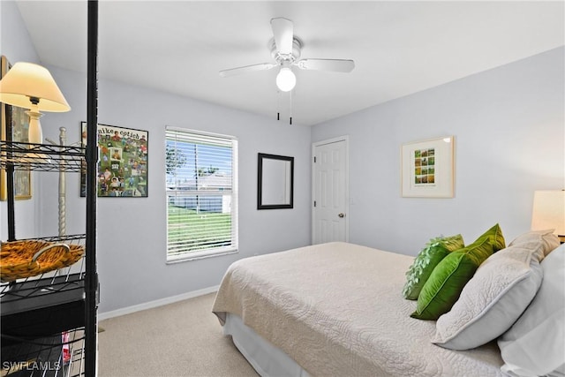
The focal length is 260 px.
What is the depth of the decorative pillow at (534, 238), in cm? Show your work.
Edges: (508, 245), (559, 245)
Physical size ≈ 28.4 cm
Size in the image = 559 - 508 = 51 px
Distance = focal length · physical size / size in the image = 260 · 28.4 / 51 = 144.8 cm
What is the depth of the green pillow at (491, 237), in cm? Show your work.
Edges: (475, 242), (498, 224)
Physical size ≈ 17.9 cm
Size in the image = √((498 - 475)² + (242 - 224)²) = 29 px
Distance = focal length · physical size / size in the image = 260 · 17.9 / 29 = 160.5 cm
